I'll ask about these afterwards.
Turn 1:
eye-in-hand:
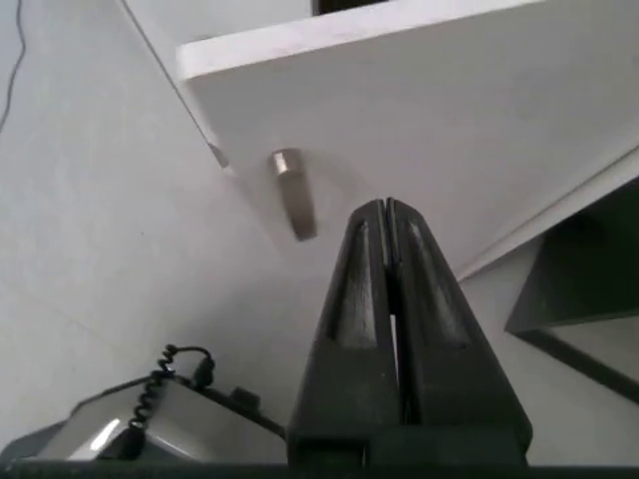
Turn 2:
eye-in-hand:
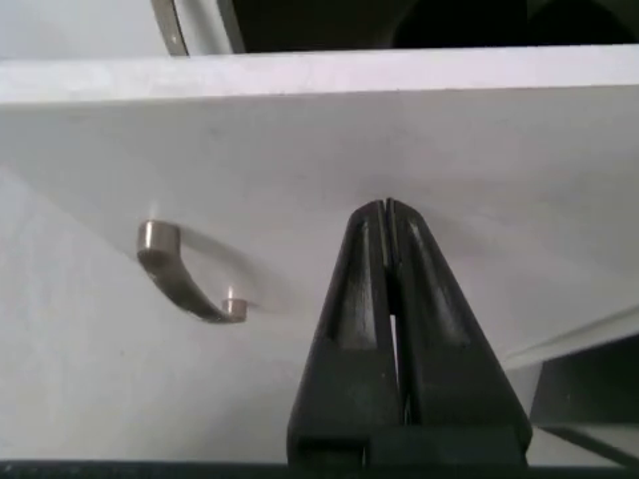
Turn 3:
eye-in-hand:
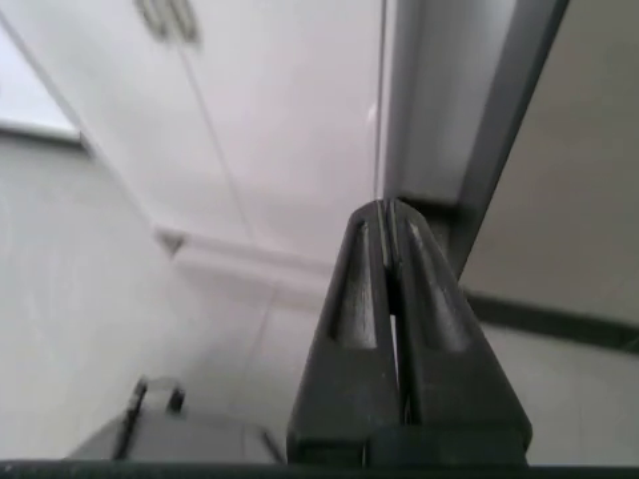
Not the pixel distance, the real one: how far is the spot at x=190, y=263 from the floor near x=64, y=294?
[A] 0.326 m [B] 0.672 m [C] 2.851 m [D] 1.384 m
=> [A] 0.326 m
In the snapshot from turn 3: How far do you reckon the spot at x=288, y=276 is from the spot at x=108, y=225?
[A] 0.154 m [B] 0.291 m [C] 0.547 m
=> [C] 0.547 m
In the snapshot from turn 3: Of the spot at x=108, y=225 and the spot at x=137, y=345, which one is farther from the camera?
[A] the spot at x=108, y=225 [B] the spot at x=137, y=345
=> [A] the spot at x=108, y=225
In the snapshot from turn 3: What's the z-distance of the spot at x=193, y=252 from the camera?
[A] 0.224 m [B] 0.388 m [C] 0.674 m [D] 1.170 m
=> [D] 1.170 m
